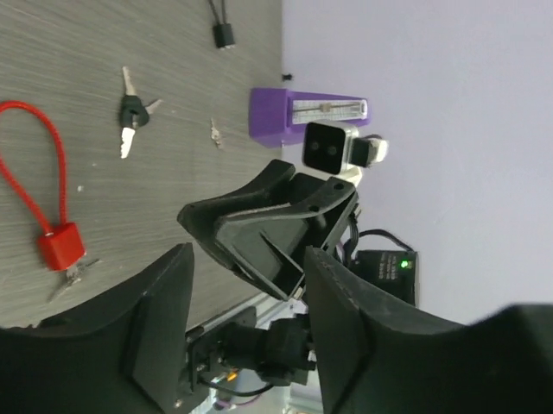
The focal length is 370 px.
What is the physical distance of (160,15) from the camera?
0.444 m

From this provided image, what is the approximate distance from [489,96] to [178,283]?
77.3 cm

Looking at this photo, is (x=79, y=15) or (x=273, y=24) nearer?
(x=79, y=15)

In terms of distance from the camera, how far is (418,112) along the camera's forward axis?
756 mm

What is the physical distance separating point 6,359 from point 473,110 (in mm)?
817

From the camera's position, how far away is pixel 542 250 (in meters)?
0.702

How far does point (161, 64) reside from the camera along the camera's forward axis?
447 millimetres

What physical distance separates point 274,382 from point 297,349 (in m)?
0.061

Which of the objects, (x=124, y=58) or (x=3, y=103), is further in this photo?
(x=124, y=58)

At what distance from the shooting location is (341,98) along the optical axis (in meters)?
0.639

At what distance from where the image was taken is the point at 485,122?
0.718 metres

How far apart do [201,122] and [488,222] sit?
566 mm

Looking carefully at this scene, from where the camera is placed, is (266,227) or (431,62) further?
(431,62)

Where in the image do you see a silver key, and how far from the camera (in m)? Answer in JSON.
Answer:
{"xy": [72, 275], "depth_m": 0.333}

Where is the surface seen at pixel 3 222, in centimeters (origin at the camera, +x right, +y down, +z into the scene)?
(-21.2, 1.2, 27.5)

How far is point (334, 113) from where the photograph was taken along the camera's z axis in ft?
2.099

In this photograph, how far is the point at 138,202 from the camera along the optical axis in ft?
1.354

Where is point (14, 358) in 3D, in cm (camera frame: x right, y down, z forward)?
(-2.9, 1.7, 3.9)
